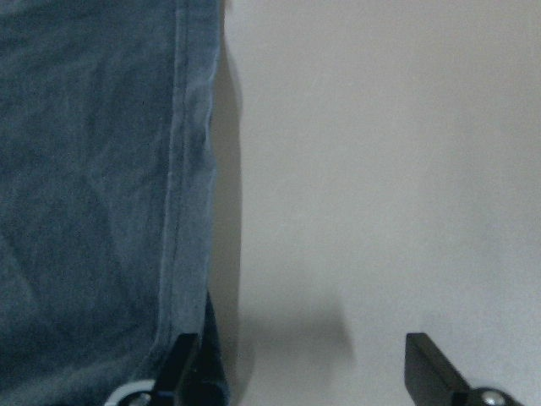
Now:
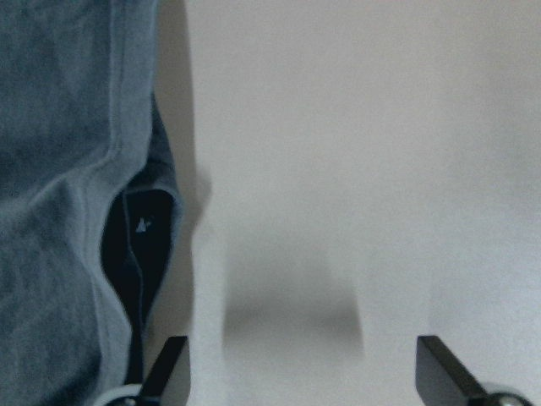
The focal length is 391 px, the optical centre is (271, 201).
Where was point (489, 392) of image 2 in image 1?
on the gripper
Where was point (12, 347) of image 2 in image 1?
out of view
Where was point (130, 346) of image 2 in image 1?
out of view
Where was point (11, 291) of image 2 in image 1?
out of view
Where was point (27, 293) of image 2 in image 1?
out of view
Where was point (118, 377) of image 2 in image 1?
out of view
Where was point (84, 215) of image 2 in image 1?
hidden
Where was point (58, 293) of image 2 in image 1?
out of view
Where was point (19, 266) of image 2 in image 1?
out of view
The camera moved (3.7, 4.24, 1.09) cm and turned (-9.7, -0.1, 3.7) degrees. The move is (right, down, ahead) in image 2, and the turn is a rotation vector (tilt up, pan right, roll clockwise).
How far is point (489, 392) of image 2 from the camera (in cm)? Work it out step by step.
Same point in image 1: it moves with the camera, so can't triangulate
Depth ≈ 10.7 cm
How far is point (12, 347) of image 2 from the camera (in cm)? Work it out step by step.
Same point in image 1: out of view, so can't triangulate
Depth ≈ 16.3 cm
